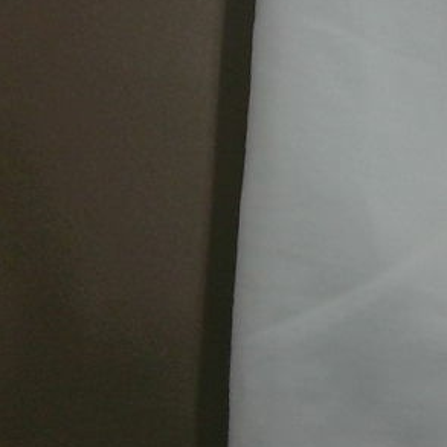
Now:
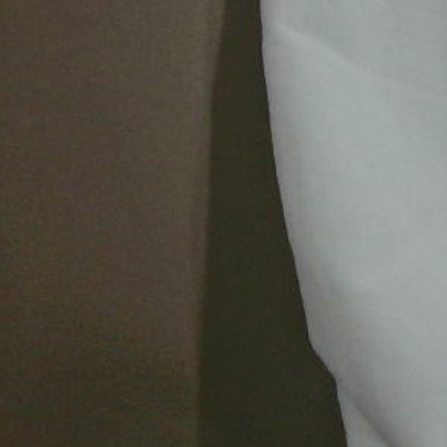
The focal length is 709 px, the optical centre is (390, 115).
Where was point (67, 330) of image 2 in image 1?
[48, 336]
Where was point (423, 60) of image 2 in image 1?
[440, 38]
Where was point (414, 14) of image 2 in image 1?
out of view
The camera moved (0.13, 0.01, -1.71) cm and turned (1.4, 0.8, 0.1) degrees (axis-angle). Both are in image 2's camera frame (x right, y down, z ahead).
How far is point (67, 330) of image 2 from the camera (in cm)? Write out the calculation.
Same point in image 1: (48, 336)
Lens distortion: small
With the camera's turn undone = (48, 336) rotated by (-1.4, -0.8, -0.1) degrees = (33, 357)
Disparity in x = 33 - 67 = -34 px
Pixels from centre = 33 - 390 = -357 px
Depth = (focal length * move right - pixels from centre * move ahead) / disparity = (709 * 0.13 - (-357) * (-1.71)) / (-34) = (92.17 - 610.47) / (-34) = -518.3 / (-34) = 15.2 cm
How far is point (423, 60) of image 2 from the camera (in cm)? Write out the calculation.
Same point in image 1: (440, 38)
Lens distortion: small
With the camera's turn undone = (440, 38) rotated by (-1.4, -0.8, -0.1) degrees = (430, 55)
Disparity in x = 430 - 423 = 7 px, too small to triangulate
Estimated depth ≈ 21.3 cm
